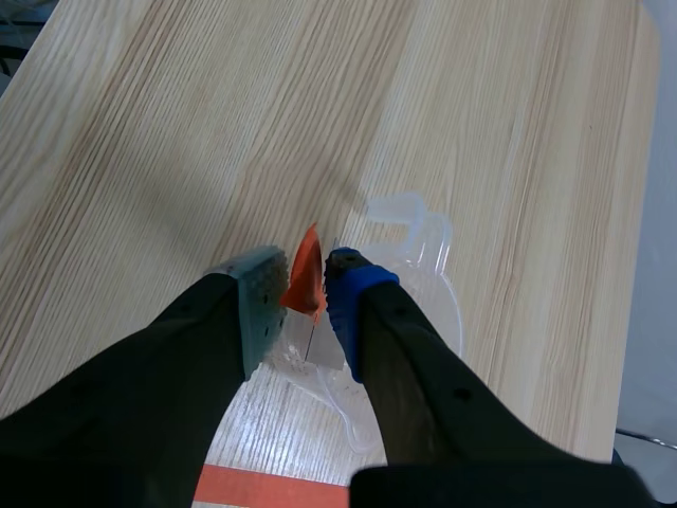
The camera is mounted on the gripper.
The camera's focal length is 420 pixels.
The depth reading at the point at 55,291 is 20.8 centimeters.
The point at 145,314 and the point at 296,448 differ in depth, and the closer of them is the point at 145,314.
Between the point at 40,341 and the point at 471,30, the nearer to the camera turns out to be the point at 40,341.
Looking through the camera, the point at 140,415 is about 5.8 centimeters away.
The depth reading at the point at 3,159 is 20.1 centimeters.
